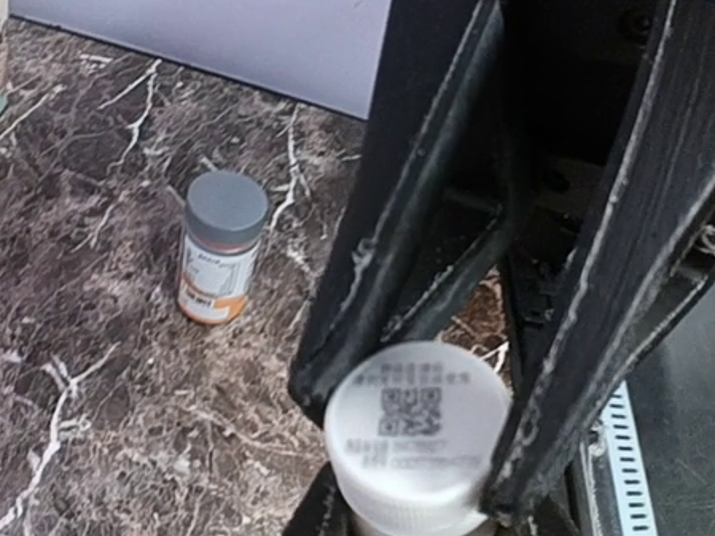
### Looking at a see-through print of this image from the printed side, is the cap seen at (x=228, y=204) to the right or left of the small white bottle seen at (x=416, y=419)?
Left

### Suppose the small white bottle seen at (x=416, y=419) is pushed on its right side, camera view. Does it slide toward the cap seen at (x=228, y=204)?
Yes

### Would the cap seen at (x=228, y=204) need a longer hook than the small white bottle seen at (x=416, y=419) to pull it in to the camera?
Yes

